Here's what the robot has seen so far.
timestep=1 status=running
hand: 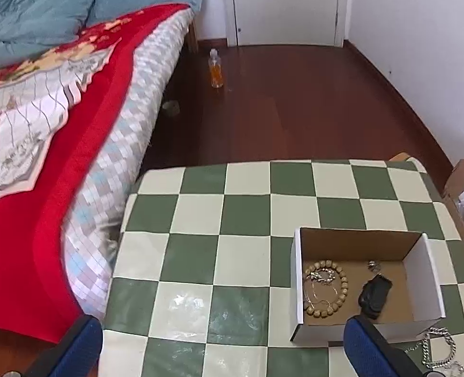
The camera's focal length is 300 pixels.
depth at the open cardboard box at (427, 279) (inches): 11
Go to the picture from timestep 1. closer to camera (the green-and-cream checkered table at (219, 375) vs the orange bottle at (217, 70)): green-and-cream checkered table
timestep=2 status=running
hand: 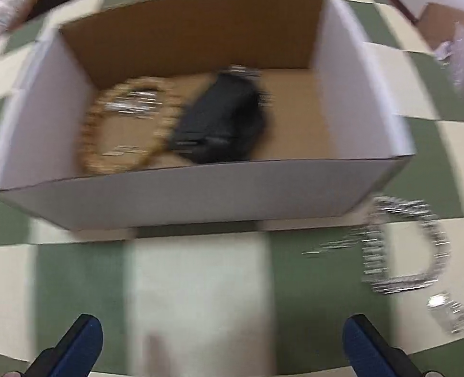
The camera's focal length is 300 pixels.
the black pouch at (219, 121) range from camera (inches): 5
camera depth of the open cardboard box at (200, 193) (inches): 5
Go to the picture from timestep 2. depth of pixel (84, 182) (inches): 4
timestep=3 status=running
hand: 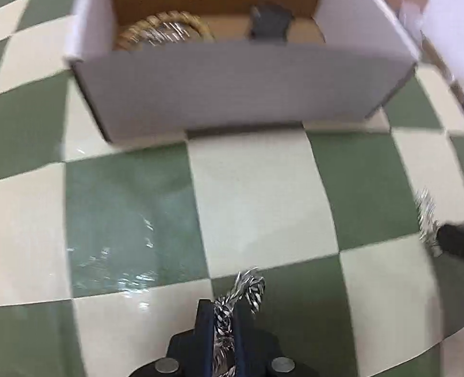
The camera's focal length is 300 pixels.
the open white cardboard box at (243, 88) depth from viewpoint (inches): 6
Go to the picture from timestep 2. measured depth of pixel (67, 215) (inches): 5
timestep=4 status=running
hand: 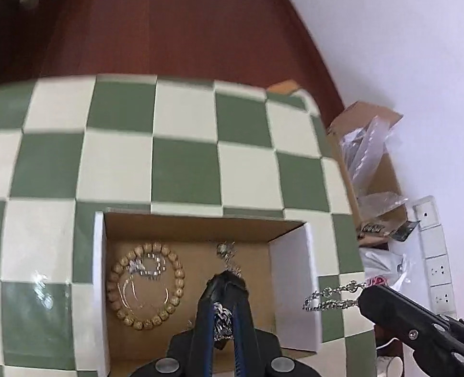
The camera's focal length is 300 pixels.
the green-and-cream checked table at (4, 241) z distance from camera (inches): 8
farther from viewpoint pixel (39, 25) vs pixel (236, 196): pixel (39, 25)
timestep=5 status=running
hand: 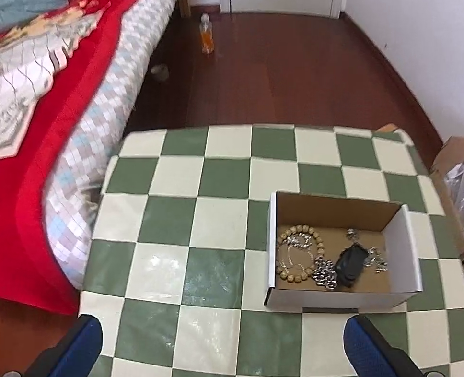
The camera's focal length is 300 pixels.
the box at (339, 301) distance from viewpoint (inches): 12
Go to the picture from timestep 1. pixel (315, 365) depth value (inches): 11
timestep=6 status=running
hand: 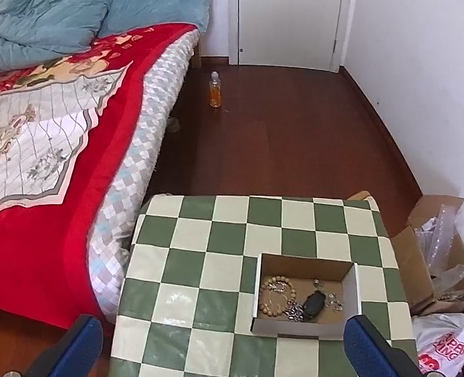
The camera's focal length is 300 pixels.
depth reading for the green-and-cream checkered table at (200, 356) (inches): 17
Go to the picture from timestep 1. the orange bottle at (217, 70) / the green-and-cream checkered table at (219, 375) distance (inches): 61
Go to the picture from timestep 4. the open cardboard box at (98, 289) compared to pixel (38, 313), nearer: open cardboard box at (98, 289)
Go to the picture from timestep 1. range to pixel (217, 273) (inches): 15
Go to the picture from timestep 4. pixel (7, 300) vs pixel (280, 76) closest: pixel (7, 300)
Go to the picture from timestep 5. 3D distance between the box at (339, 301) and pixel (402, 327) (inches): 4
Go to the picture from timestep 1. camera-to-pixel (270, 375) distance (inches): 11
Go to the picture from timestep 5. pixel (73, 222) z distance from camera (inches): 16
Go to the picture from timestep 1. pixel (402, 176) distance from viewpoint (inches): 19
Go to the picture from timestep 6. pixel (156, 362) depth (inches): 16
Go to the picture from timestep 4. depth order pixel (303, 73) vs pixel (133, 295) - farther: pixel (303, 73)
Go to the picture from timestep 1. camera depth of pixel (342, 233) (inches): 13
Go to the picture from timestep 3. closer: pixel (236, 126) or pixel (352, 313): pixel (352, 313)
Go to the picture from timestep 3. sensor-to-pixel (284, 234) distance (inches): 6
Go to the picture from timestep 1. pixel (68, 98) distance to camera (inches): 26
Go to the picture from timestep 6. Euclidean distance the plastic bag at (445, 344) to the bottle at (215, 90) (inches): 66
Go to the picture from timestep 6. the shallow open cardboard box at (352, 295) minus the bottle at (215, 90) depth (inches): -50
